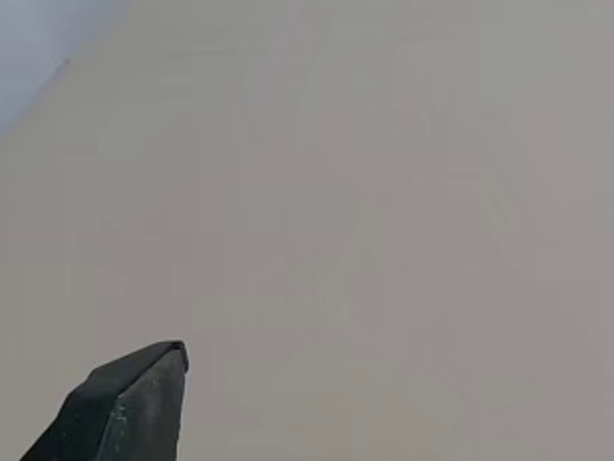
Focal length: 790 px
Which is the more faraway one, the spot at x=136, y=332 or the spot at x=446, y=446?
spot at x=136, y=332
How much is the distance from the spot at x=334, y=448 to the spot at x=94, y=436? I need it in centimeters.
15.2
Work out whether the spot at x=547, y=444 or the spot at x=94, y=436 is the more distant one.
spot at x=547, y=444
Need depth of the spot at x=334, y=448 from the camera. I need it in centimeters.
23.2
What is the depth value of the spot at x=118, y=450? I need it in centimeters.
9.2
